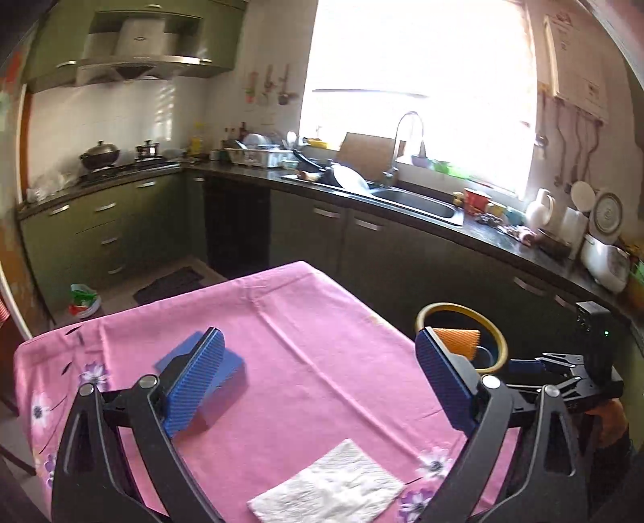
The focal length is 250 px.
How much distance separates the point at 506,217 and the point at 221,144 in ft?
6.65

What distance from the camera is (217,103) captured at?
5.750 feet

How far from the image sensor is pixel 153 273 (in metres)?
1.54

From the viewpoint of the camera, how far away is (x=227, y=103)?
1715 mm

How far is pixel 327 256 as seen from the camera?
3.370 feet

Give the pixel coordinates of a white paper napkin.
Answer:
(326, 488)

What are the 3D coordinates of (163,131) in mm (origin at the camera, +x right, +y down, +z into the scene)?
(-1335, -1140, 1587)

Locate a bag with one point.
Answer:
(82, 300)

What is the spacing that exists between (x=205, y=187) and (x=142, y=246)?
0.63 m

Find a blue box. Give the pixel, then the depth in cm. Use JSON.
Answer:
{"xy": [231, 362], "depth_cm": 23.5}

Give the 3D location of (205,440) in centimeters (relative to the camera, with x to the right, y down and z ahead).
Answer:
(-11.9, 18.5, 19.1)

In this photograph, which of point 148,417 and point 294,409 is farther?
point 294,409

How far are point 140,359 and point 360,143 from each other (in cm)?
143.9

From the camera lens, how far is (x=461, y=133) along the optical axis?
3.450ft

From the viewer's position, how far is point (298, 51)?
1.28 metres

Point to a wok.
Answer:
(100, 155)

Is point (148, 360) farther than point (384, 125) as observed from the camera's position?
No

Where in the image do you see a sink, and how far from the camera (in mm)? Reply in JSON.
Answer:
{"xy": [418, 200], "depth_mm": 1108}

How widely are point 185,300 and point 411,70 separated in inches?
61.45

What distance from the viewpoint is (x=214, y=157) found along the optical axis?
5.880ft

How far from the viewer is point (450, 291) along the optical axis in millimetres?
765

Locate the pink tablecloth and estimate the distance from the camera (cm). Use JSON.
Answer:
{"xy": [305, 354], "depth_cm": 32.7}

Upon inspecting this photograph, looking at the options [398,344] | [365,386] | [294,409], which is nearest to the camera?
[294,409]
